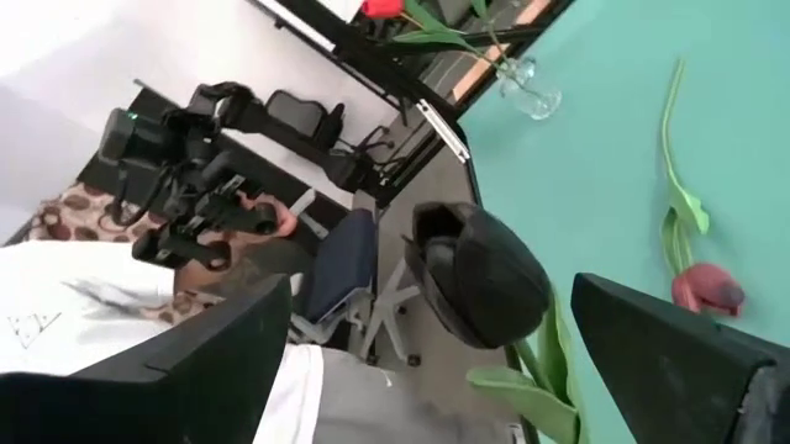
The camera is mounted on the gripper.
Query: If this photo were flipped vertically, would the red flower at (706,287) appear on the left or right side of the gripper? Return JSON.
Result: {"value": "right"}
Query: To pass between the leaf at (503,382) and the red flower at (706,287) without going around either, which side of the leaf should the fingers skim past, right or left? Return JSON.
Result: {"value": "right"}
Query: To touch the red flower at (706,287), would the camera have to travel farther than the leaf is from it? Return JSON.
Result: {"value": "yes"}
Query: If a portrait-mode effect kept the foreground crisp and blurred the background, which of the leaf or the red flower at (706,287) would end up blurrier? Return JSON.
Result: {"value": "the red flower"}
